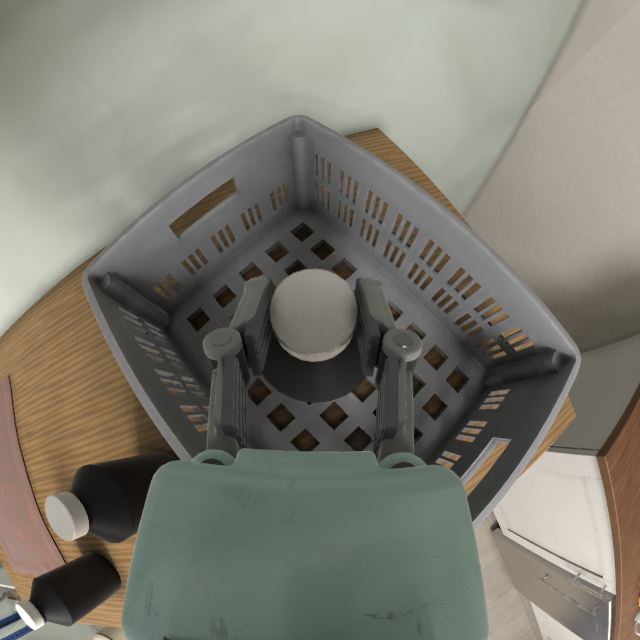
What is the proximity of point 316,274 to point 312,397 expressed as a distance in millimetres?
78

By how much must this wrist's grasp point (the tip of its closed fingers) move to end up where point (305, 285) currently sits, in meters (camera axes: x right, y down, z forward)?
(-0.004, -0.013, -0.004)

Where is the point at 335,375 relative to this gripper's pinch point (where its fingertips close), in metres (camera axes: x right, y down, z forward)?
(0.012, 0.035, 0.026)

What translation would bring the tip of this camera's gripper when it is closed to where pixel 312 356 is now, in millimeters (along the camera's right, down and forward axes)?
(0, 19, -11)

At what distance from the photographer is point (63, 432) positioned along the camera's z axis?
32.0 centimetres

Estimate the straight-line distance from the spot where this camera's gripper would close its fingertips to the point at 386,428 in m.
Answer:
0.073

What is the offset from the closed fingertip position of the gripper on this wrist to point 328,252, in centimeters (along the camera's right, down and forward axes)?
(1.5, -9.4, 26.9)

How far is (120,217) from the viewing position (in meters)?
0.391

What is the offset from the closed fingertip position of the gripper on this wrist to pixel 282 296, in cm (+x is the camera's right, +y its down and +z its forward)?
(-1.4, -0.8, -0.5)

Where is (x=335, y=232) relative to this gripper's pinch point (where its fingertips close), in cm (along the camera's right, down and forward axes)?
(2.5, -12.4, 26.5)

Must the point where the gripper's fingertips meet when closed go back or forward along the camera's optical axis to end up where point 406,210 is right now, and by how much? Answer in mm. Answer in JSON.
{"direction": "forward", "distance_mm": 127}

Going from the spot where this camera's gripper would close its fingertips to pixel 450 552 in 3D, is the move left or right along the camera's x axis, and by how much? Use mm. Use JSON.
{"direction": "right", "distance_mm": 27}

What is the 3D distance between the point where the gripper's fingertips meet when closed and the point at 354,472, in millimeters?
90

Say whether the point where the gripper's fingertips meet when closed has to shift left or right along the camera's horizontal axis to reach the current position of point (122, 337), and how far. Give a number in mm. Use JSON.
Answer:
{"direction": "left", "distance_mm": 169}

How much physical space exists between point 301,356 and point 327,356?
0.040 ft

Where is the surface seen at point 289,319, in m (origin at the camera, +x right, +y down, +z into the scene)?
(-0.014, 0.000, 0.128)

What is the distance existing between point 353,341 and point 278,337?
0.051 meters

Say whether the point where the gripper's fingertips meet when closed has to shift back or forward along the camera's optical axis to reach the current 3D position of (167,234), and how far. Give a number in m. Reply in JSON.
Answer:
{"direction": "forward", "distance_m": 0.131}

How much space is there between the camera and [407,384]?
9.5 cm

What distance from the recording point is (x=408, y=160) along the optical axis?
467mm
